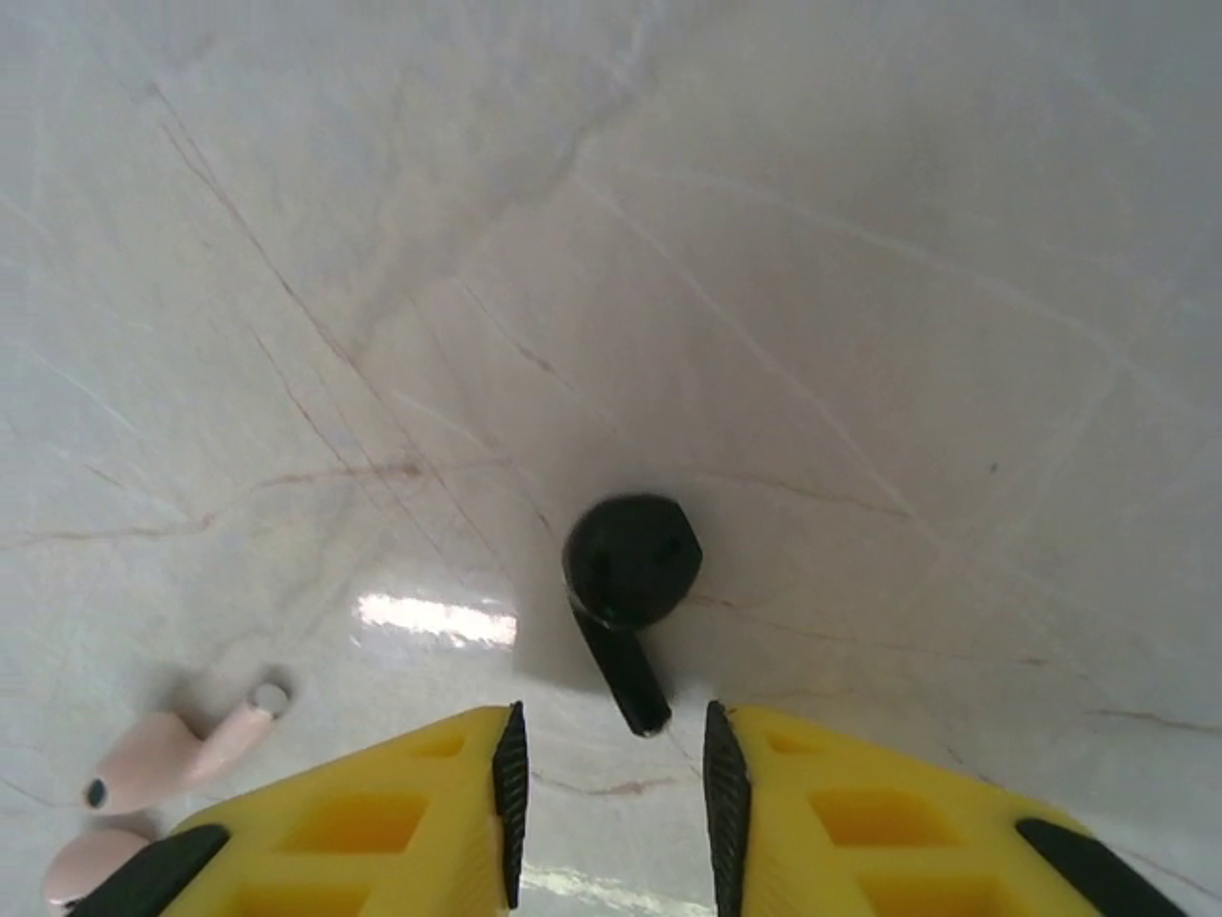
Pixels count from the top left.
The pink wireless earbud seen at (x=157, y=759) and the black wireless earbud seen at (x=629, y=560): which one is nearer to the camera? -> the black wireless earbud
